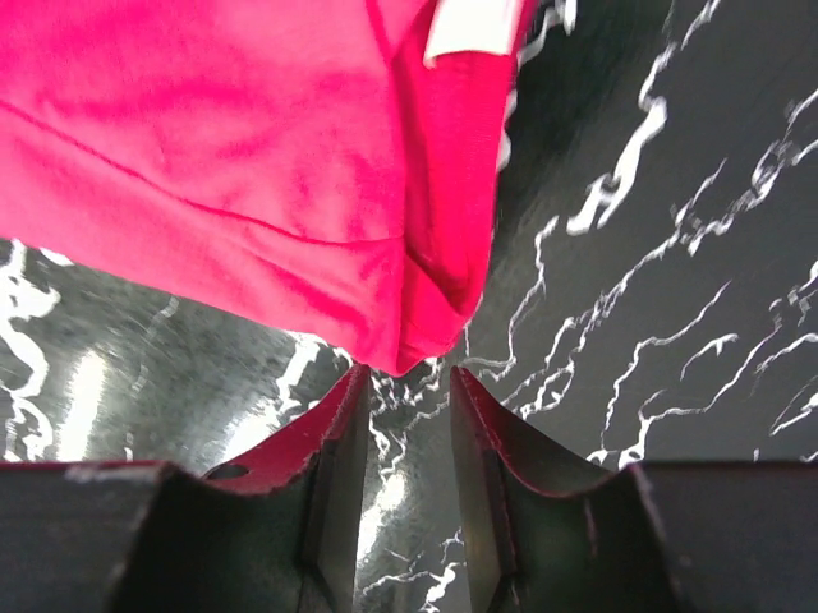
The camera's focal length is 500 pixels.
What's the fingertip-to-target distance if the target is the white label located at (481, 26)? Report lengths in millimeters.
108
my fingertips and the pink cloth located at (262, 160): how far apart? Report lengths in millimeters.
94
